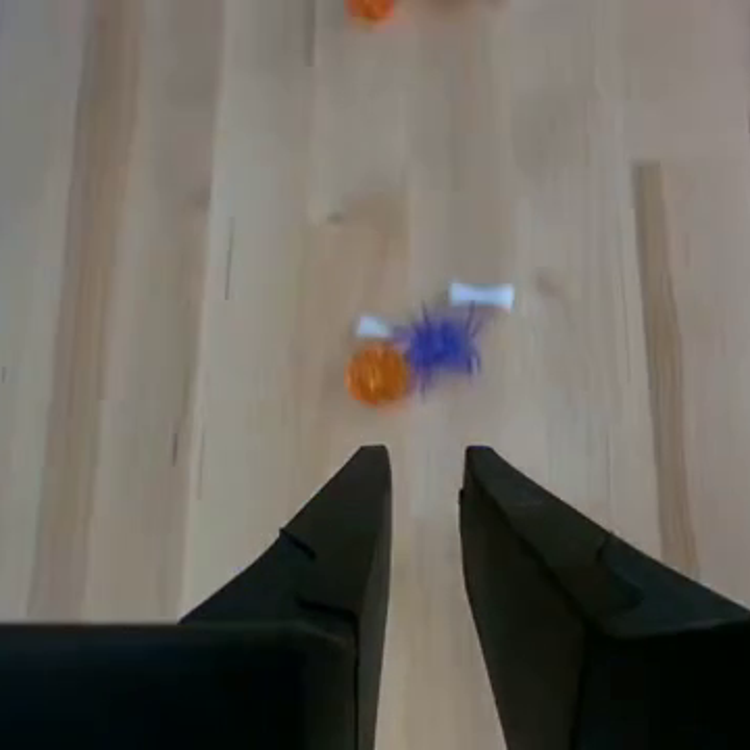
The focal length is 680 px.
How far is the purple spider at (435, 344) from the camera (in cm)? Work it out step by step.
Physical size ≈ 3.0 cm
Edges: (404, 355), (479, 330)
Apparent size = √((479 − 404)² + (355 − 330)²) = 79 px
Distance from the camera = focal length × physical size ÷ apparent size = 680 × 3.0 ÷ 79 = 25.8 cm
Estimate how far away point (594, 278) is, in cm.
25.2
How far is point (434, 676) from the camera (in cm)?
23.4
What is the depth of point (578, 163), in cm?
26.3
